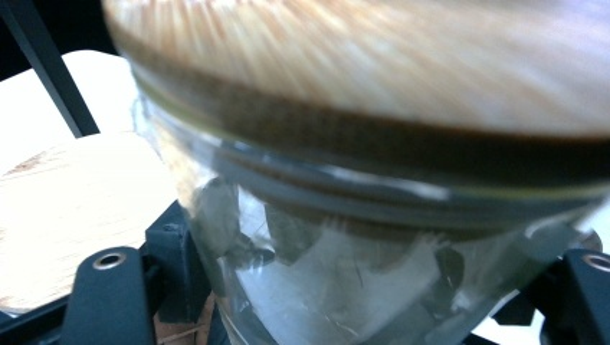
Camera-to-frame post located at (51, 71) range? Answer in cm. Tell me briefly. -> Maybe 14.9 cm.
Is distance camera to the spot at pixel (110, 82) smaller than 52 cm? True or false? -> True
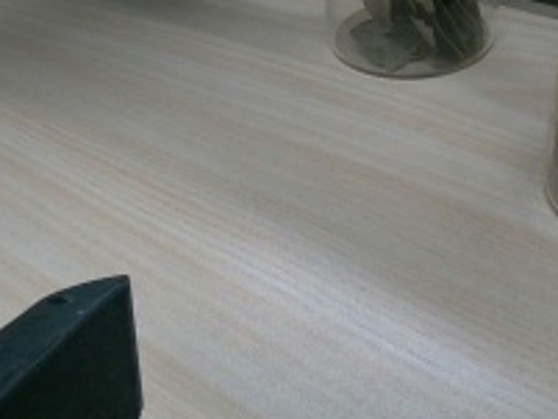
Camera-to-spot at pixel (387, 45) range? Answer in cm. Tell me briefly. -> Maybe 21.3 cm.
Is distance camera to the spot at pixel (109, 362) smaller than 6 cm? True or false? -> False
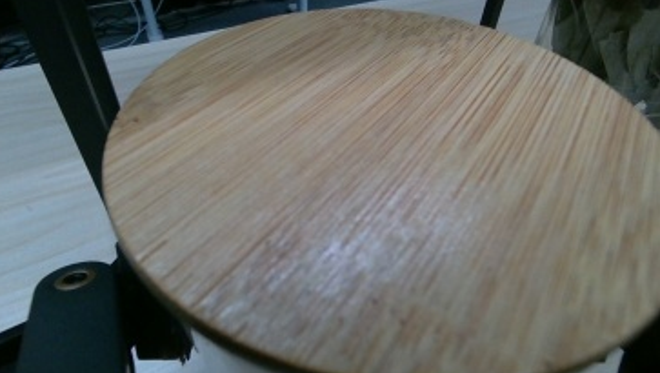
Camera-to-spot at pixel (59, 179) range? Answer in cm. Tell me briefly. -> Maybe 24.2 cm.
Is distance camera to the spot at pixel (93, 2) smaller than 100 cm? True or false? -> False
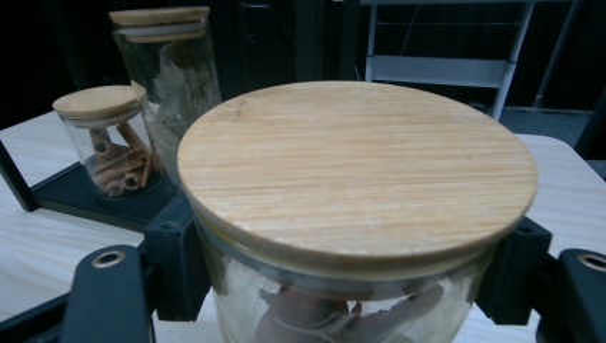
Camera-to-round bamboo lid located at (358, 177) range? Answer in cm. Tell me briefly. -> Maybe 6.0 cm.
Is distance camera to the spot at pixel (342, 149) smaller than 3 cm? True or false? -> False
